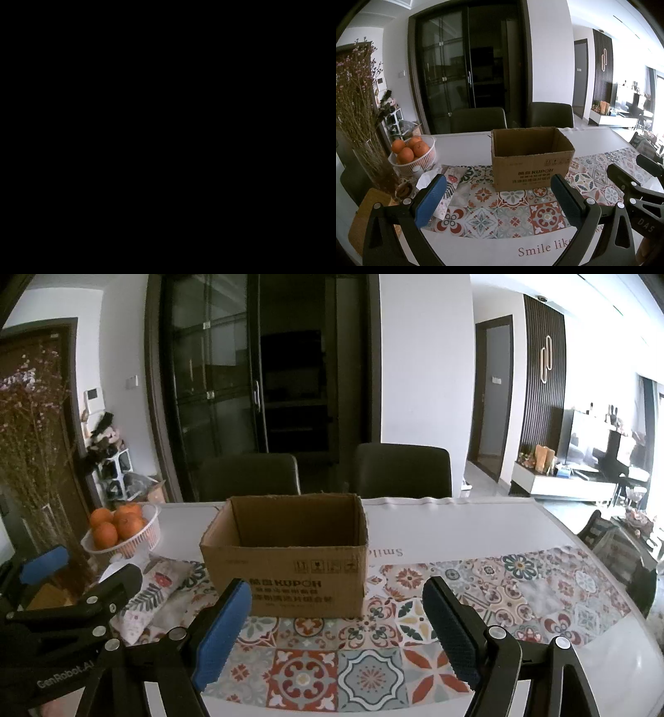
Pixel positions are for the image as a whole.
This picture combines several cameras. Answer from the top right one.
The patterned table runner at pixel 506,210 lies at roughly 13 inches from the camera.
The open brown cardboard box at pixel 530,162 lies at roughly 12 inches from the camera.
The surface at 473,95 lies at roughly 59 inches from the camera.
